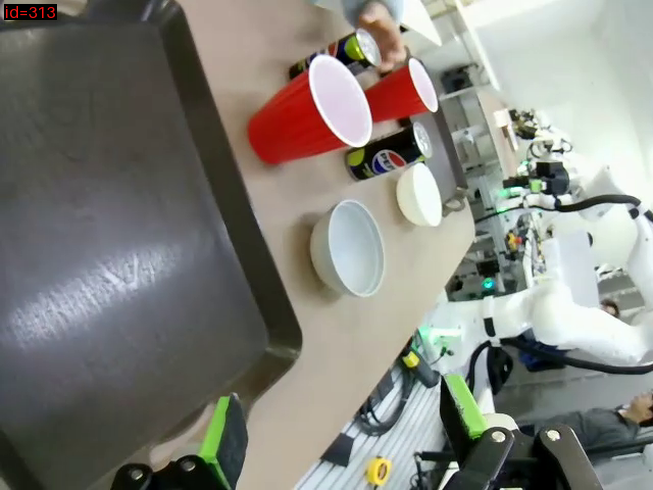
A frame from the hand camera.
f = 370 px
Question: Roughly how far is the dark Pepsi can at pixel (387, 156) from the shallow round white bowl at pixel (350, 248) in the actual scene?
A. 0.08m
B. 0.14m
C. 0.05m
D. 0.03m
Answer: B.

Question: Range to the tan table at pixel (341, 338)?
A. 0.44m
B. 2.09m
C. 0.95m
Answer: A.

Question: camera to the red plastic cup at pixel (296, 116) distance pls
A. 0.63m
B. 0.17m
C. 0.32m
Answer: C.

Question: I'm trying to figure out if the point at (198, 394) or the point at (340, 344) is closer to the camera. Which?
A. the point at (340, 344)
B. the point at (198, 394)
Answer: B.

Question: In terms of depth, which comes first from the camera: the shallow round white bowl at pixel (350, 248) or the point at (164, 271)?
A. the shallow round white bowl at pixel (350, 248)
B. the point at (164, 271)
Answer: B.

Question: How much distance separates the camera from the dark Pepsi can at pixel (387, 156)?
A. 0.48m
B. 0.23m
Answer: A.

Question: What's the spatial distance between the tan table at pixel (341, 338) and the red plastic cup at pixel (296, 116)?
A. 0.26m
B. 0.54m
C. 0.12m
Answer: A.

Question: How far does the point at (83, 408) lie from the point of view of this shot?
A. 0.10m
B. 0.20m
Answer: B.

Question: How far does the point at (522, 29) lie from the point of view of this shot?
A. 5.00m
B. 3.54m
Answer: B.

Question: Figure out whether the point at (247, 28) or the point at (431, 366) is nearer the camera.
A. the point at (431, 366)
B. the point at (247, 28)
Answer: B.

